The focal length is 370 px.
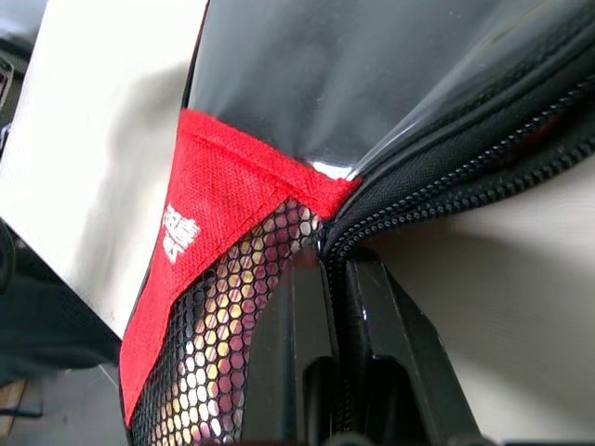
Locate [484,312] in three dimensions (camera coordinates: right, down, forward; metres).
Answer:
(0.047, 0.022, 0.088)

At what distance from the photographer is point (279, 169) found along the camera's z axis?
10.1 cm

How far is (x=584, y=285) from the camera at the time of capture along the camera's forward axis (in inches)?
3.09

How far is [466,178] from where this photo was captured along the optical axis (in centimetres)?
6.9

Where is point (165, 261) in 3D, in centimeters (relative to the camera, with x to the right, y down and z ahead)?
(-4.5, 1.4, 13.0)

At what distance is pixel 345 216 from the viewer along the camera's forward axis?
83mm

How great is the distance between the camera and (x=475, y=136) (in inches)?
2.59

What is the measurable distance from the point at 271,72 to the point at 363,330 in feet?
0.29

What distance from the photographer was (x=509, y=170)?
0.07 metres

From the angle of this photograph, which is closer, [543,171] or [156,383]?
[543,171]

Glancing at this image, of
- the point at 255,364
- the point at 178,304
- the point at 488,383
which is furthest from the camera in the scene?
the point at 178,304

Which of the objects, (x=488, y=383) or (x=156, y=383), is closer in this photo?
(x=488, y=383)

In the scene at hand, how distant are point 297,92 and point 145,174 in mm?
179

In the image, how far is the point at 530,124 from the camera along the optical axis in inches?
2.53

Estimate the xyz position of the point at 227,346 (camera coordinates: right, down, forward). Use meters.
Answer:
(-0.018, 0.034, 0.102)

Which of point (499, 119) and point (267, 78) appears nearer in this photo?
point (499, 119)

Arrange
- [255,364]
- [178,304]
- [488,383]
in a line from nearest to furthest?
1. [255,364]
2. [488,383]
3. [178,304]

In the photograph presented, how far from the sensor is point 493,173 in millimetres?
68

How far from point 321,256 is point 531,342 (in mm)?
52

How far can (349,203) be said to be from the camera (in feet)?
0.27

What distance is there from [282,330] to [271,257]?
35 millimetres

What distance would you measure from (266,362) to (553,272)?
2.66 inches

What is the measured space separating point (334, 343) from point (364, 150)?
5.2 centimetres
